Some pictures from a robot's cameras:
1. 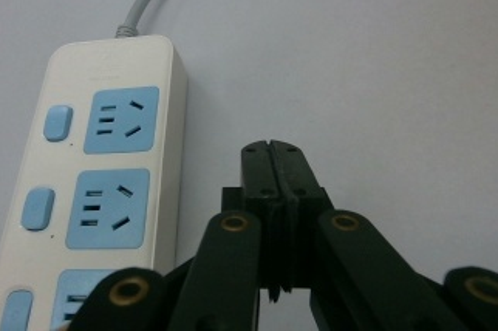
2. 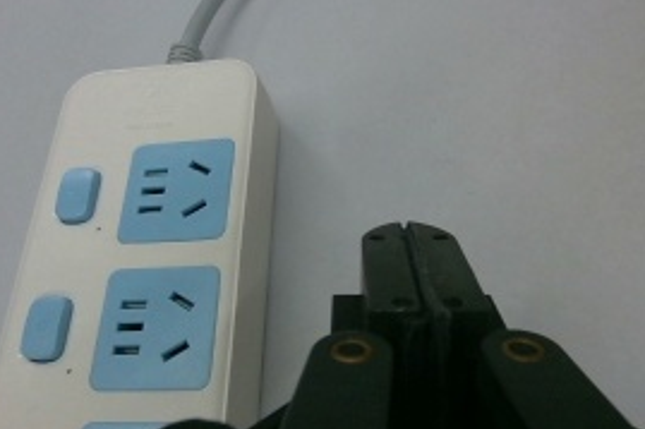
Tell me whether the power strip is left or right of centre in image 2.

left

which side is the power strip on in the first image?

left

